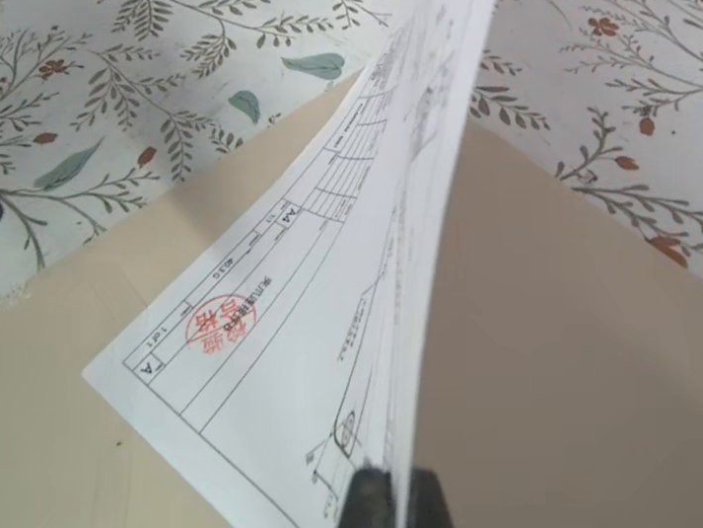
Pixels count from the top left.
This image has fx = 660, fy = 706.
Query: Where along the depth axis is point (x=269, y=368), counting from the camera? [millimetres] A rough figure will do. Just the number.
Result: 231
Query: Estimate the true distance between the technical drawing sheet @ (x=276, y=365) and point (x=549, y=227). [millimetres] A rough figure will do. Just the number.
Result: 110
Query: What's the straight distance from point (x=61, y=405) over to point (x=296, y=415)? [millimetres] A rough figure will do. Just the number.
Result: 77
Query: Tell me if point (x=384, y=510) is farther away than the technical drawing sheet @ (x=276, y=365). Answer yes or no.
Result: no
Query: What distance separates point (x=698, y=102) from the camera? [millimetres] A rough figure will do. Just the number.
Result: 276
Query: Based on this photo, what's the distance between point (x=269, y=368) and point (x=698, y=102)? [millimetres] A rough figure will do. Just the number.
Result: 209
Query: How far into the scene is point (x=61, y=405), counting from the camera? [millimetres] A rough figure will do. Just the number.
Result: 232
